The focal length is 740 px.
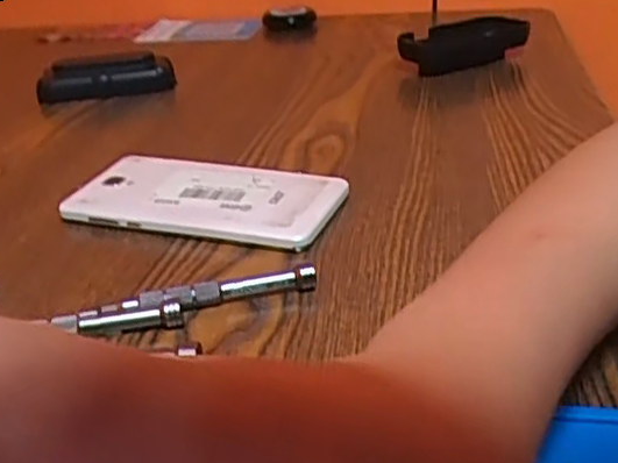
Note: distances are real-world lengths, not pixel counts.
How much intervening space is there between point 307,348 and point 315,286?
0.041 meters

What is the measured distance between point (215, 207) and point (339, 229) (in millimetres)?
64

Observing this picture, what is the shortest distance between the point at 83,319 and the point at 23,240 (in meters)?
0.109

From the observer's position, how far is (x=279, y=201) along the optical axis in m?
0.377

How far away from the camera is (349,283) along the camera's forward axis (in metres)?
0.322

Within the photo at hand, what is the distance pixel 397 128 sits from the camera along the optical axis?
502mm

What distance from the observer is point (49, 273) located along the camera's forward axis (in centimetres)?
34.8

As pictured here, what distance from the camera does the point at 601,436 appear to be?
232 mm

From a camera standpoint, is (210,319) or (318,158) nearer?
(210,319)

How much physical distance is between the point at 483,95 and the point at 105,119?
287 millimetres

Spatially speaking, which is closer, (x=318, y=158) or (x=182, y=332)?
(x=182, y=332)

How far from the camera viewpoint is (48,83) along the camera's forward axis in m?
0.589

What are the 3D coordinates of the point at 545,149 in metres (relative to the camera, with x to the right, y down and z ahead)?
(0.142, -0.049, 0.451)

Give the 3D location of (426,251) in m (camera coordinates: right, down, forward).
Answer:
(0.054, 0.009, 0.343)

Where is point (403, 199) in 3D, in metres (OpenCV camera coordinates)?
(0.049, -0.017, 0.392)

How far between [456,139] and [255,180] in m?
0.143

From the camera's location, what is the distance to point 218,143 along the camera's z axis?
0.557 m

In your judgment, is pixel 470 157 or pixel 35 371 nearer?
pixel 35 371

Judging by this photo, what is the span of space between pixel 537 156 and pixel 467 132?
0.057 m

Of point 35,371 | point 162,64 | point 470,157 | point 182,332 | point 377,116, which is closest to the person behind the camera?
point 35,371

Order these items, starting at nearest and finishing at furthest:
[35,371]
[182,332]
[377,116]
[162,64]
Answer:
[35,371]
[182,332]
[377,116]
[162,64]

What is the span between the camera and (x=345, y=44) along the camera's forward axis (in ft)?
2.308

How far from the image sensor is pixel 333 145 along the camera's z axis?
0.464m
